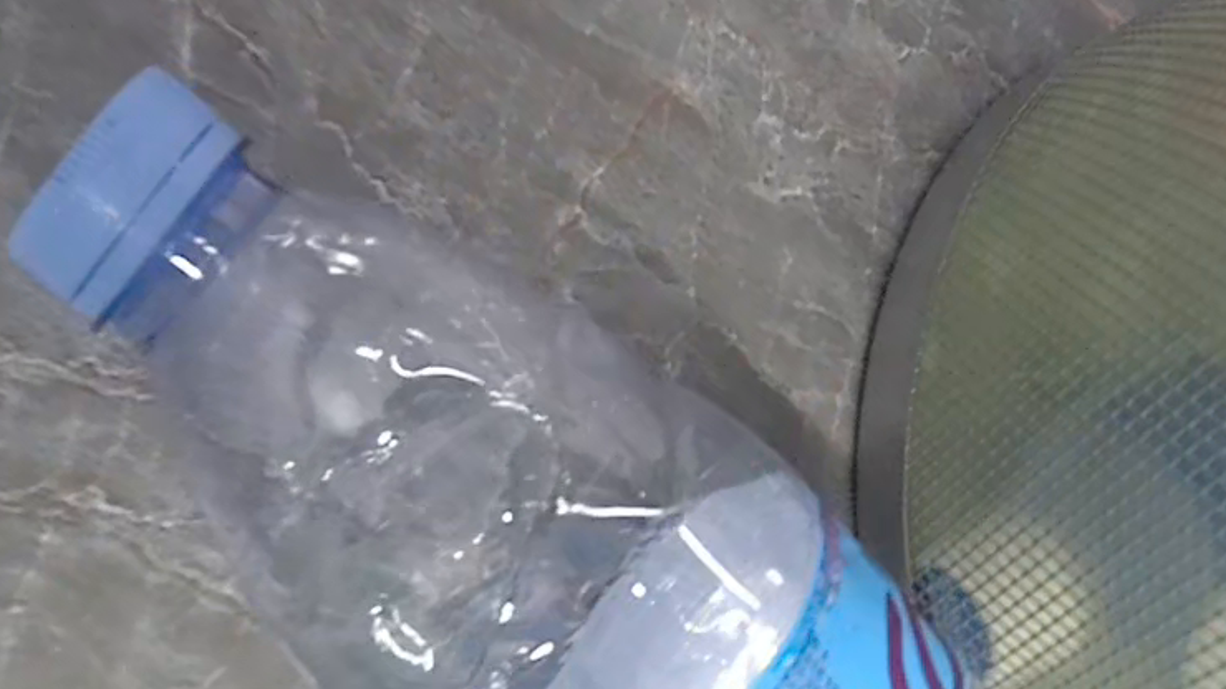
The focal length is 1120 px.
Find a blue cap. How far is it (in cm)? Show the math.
Location: (154, 149)
Edge pixels: (46, 287), (197, 96)
Apparent size = √((197 − 46)² + (287 − 96)²) = 243 px
Real size ≈ 3.0 cm
Distance from the camera = focal length × real size ÷ apparent size = 1120 × 3.0 ÷ 243 = 13.8 cm
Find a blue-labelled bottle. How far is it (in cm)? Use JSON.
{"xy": [575, 598], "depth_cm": 16.1}
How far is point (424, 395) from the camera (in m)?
0.151
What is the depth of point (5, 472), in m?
0.172
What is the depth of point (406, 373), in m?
0.151
